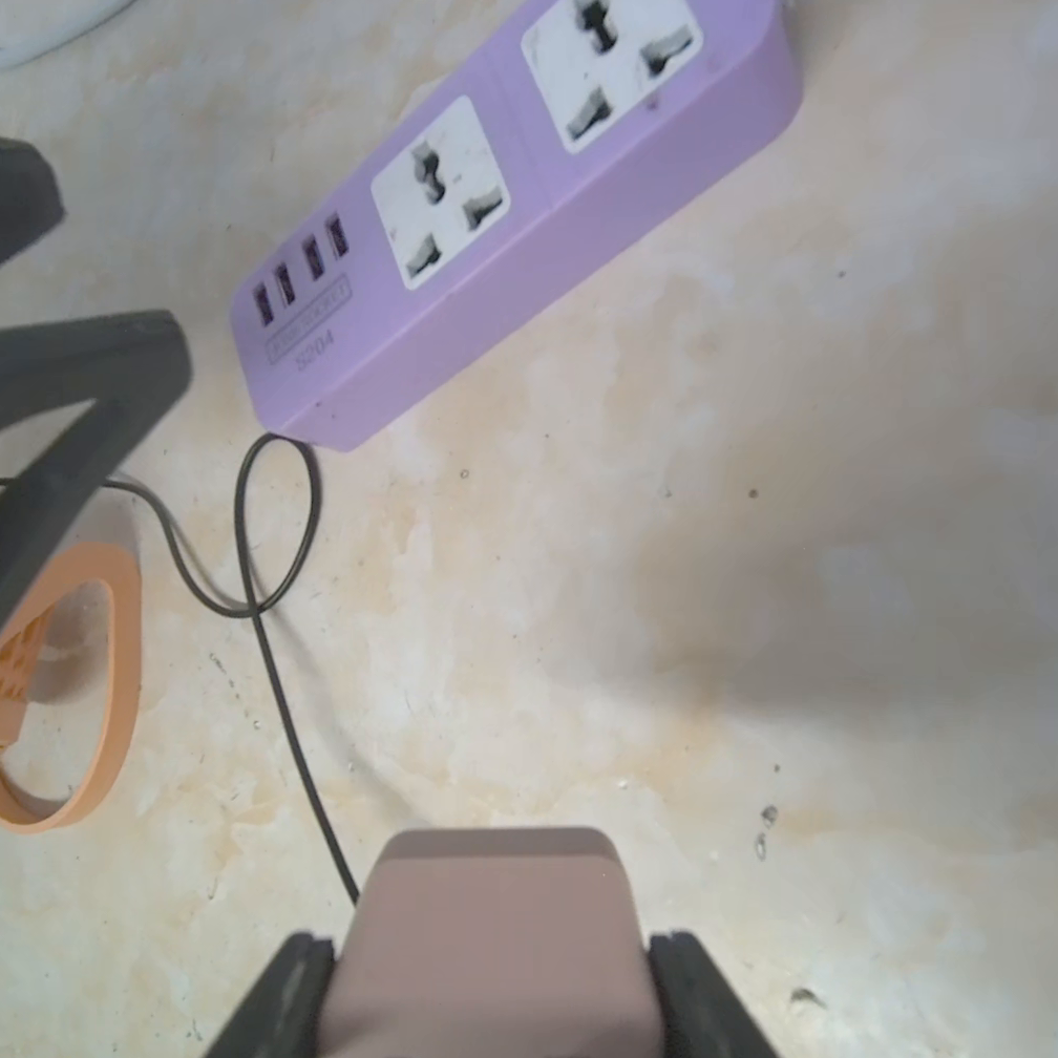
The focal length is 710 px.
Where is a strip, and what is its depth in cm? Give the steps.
Pixel: (505, 173)
Endpoints: (490, 36), (669, 217)
Apparent size = sqrt((669 - 490)^2 + (217 - 36)^2) = 255 px
Physical size ≈ 5.6 cm
Distance = focal length * physical size / apparent size = 710 * 5.6 / 255 = 15.6 cm
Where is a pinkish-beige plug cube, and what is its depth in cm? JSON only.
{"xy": [489, 915], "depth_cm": 8.9}
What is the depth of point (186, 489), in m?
0.263
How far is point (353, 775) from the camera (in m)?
0.219
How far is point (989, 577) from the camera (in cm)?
13.8
